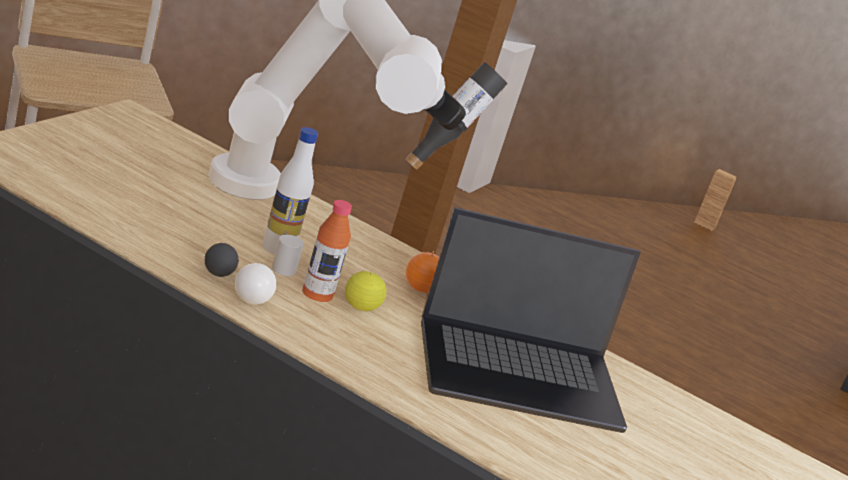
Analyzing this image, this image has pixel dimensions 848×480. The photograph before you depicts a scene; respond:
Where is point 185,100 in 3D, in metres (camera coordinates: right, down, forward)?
(-0.860, -0.503, 4.758)

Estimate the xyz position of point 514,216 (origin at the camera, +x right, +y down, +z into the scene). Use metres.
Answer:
(0.355, -0.092, 5.169)

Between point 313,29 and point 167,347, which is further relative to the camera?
point 313,29

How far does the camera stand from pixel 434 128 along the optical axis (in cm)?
243.2

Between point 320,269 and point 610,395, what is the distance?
0.525 meters

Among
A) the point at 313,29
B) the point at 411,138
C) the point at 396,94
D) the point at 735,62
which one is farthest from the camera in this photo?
the point at 735,62

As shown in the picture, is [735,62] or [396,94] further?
[735,62]

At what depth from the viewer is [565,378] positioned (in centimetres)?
219.5

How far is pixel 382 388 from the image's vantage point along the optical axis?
2.033 meters

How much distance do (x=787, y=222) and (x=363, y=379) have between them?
4321 mm

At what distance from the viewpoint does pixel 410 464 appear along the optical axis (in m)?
1.660

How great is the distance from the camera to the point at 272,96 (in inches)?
94.54

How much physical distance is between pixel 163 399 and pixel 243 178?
28.29 inches

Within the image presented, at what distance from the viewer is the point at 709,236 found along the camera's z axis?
5562mm

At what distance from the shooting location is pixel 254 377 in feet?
5.739

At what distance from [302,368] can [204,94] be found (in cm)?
319.6

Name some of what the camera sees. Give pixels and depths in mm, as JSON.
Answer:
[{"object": "bottle", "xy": [328, 254], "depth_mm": 2177}, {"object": "ball", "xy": [221, 259], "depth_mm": 2161}]

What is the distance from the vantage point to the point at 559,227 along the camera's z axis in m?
5.198
